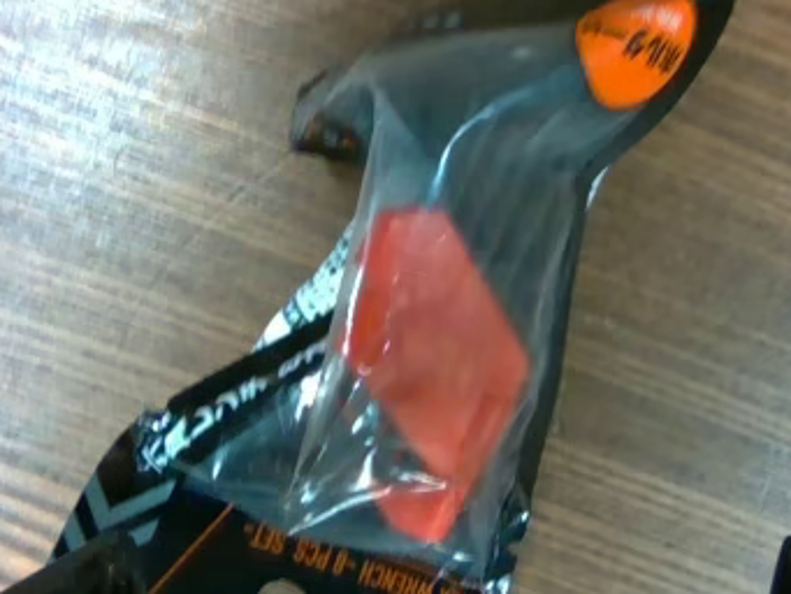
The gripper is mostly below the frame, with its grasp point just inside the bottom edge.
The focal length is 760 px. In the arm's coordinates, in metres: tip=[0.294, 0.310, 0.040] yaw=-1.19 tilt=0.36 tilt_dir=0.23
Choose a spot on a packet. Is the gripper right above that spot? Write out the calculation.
Packet: pixel (328, 474)
Spot straight below the gripper: (447, 501)
Error right in the picture ≈ -0.019 m
Error up in the picture ≈ 0.004 m
Picture right, in the arm's axes = (cos(yaw), sin(yaw)) = (cos(-1.19), sin(-1.19)) = (0.372, -0.928)
Picture up, in the arm's axes = (-sin(yaw), cos(yaw)) = (0.928, 0.372)
Move = error right * picture right + error up * picture up = -0.019 * (0.372, -0.928) + 0.004 * (0.928, 0.372) = (-0.003, 0.019) m
Target = tip + move = (0.294, 0.310) + (-0.003, 0.019) = (0.291, 0.329) m
Distance to move = sqrt((-0.003)^2 + 0.019^2) = 0.019 m
Lined up (within 0.02 m)? 0.019 < 0.02, so yes
